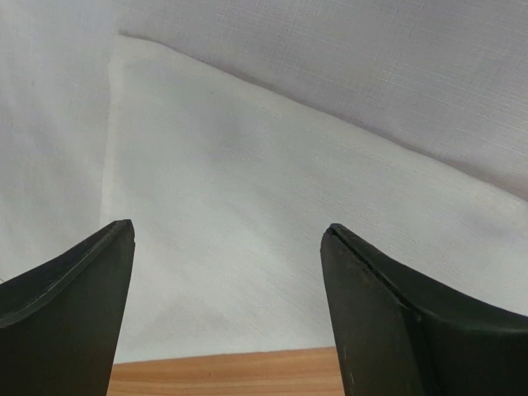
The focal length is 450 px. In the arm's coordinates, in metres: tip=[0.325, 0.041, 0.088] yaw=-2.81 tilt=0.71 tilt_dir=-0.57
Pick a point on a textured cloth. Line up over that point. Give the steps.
Textured cloth: pixel (240, 169)
Spot straight below the gripper: (301, 170)
Gap right in the picture ≈ -0.032 m
Gap up in the picture ≈ -0.004 m
Picture right, in the arm's axes = (cos(yaw), sin(yaw)) = (cos(-2.81), sin(-2.81)) = (-0.946, -0.326)
Picture up, in the arm's axes = (-sin(yaw), cos(yaw)) = (0.326, -0.946)
Move = gap right · picture right + gap up · picture up = -0.032 · (-0.946, -0.326) + (-0.004) · (0.326, -0.946) = (0.029, 0.014) m
New position = tip + move = (0.325, 0.041) + (0.029, 0.014) = (0.354, 0.055) m
Distance to move = √(0.029² + 0.014²) = 0.032 m
Lined up before the move (within 0.02 m)? 0.032 ≥ 0.02, so no
